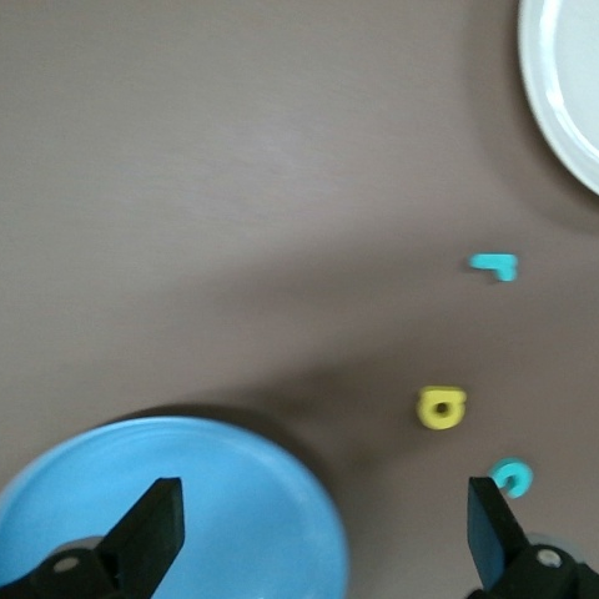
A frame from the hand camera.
what sideways move puts the gripper in line with the blue plate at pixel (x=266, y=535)? (in cm)
left by 4.5

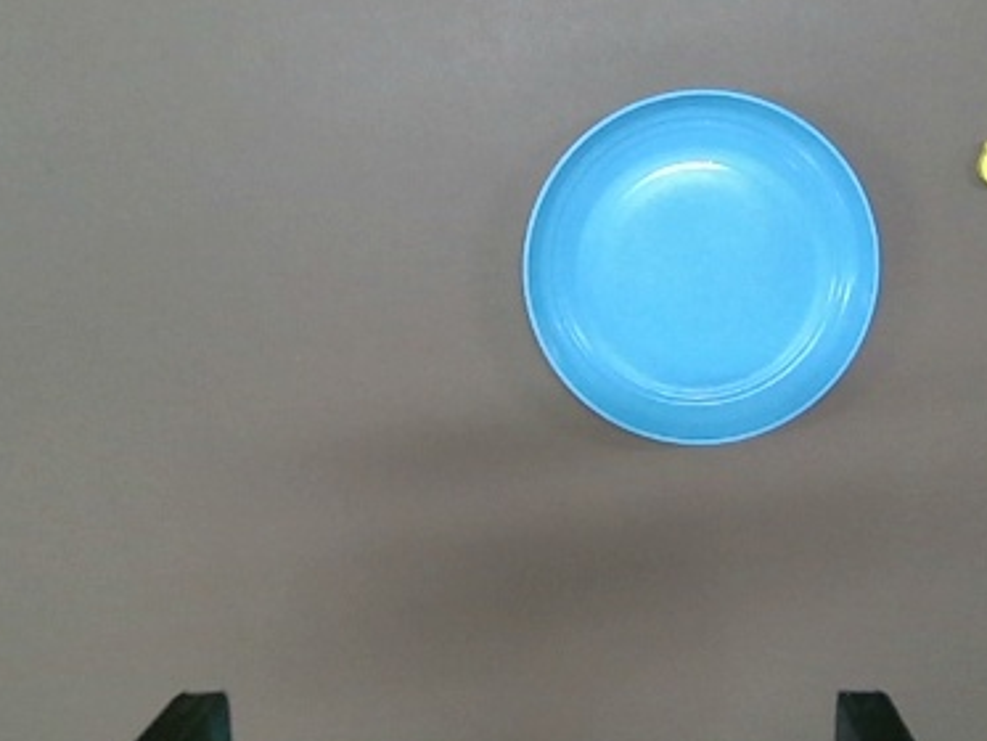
what sideways move puts the gripper in line with the blue plate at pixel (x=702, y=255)? (in cm)
right by 6.7

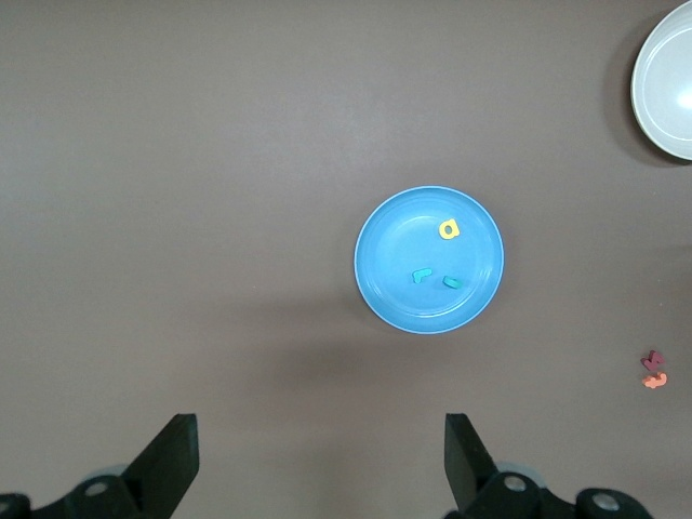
what sideways move puts the gripper in line with the blue plate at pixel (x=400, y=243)? (in cm)
right by 7.8

